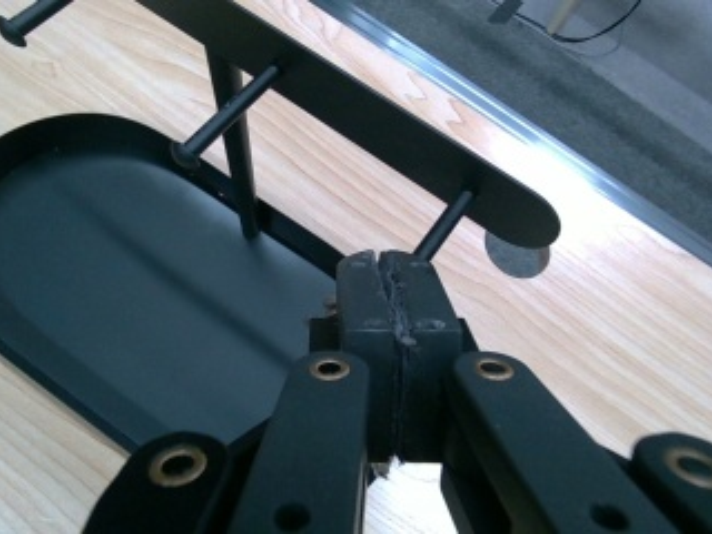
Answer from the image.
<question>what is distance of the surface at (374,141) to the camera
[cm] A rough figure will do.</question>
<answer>Around 14 centimetres.</answer>
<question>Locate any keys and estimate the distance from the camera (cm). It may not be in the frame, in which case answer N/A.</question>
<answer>N/A</answer>
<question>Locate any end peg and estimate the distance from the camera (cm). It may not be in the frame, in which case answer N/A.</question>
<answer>(443,225), 13 centimetres</answer>
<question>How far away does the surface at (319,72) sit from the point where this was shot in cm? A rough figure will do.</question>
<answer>Around 13 centimetres.</answer>
